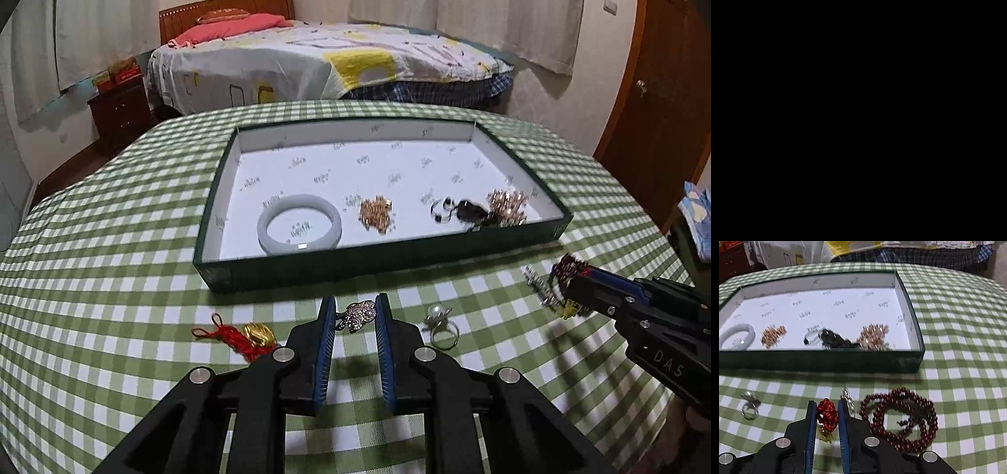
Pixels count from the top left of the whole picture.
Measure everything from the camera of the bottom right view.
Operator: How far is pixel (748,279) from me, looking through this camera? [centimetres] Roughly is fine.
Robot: 50 cm.
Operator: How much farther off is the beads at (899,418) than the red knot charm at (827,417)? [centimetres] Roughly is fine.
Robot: It's 5 cm deeper.
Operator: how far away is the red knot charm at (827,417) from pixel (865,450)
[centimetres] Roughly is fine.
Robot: approx 5 cm
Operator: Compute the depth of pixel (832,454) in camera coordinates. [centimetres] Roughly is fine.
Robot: 14 cm from the camera.
